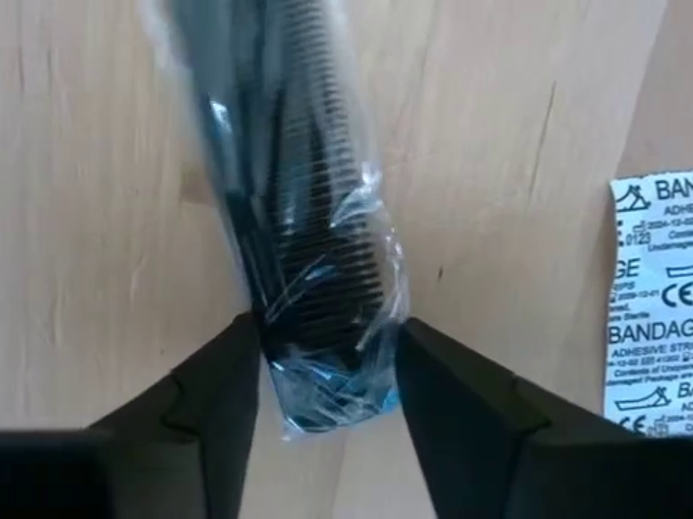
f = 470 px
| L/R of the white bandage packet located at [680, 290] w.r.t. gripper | right |
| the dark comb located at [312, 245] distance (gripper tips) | 2.5 centimetres |
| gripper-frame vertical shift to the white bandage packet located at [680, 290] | 1.1 centimetres up |
